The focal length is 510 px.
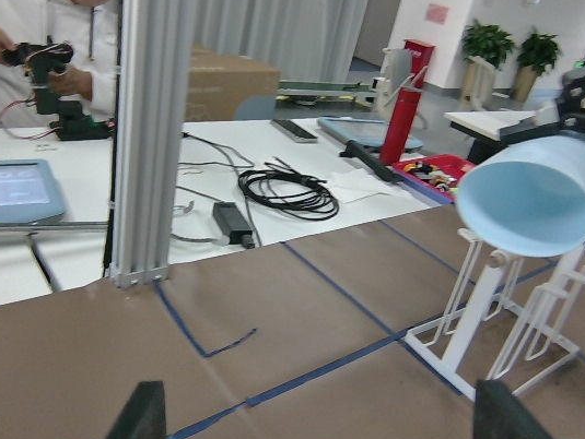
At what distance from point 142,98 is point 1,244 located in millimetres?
412

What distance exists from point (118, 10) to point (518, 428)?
0.490 m

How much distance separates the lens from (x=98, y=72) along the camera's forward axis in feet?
4.658

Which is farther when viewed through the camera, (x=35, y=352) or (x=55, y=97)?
(x=55, y=97)

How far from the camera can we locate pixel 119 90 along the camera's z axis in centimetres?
51.1

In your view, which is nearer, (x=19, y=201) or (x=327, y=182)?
(x=19, y=201)

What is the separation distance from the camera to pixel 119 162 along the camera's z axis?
544mm

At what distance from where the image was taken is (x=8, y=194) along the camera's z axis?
819 mm

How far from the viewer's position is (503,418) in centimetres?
12.8

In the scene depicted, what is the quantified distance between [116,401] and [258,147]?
94.5cm

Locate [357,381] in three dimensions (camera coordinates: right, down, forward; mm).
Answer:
(73, 184, 580)

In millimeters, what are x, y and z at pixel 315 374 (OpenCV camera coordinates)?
(26, 174, 576)

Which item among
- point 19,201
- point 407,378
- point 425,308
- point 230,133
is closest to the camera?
point 407,378

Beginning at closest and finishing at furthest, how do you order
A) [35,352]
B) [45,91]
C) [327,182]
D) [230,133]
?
1. [35,352]
2. [45,91]
3. [327,182]
4. [230,133]

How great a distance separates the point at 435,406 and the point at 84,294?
0.423 m

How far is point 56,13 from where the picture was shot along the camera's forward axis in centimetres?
138.0

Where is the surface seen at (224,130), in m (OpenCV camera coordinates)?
(-0.189, -0.248, 1.403)

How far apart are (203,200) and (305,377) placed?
21.25 inches

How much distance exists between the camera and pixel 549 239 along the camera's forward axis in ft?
1.285

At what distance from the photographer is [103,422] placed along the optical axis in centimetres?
46.2

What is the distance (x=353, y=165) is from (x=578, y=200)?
1.021 m

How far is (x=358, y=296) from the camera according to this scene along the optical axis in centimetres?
72.6

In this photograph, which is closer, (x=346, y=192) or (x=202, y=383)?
(x=202, y=383)
